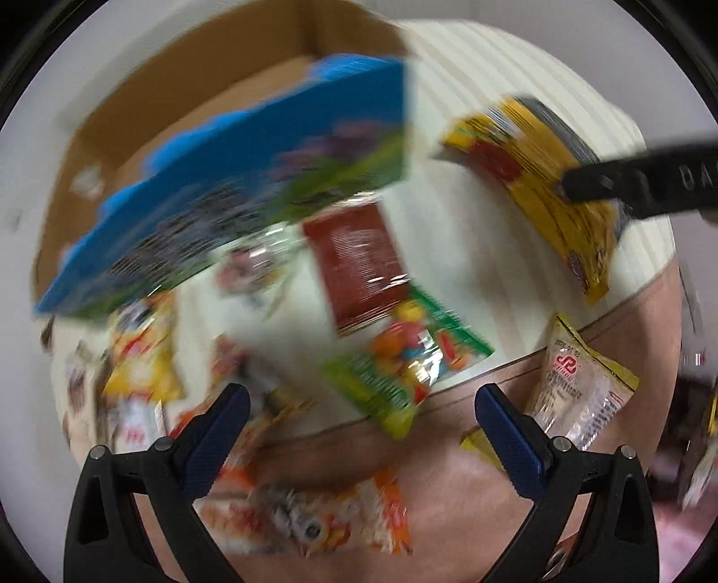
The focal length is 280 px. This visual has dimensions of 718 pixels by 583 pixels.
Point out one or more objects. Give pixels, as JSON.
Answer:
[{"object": "orange panda packet", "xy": [310, 516]}, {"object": "dark red packet", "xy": [357, 265]}, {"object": "pink blanket", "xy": [449, 449]}, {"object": "striped cover", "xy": [494, 90]}, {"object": "clear yellow-edged packet", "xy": [579, 390]}, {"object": "blue-fronted cardboard box", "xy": [251, 180]}]

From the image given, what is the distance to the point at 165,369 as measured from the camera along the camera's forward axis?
164 millimetres

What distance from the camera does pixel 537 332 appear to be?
0.142m

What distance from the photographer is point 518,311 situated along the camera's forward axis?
0.473 ft

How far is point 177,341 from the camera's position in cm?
17.1

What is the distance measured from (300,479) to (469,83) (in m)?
0.367

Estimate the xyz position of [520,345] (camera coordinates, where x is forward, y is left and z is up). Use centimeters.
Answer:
(14.2, -9.5, -2.2)

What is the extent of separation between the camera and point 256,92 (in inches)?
8.38

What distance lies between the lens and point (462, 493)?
5.44 inches

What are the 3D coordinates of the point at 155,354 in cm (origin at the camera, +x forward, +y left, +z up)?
(16.5, 15.4, -3.5)

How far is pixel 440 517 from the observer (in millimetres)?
136

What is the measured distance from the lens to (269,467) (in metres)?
0.151

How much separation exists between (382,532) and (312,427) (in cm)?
8.4

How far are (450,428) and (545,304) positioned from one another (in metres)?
0.097
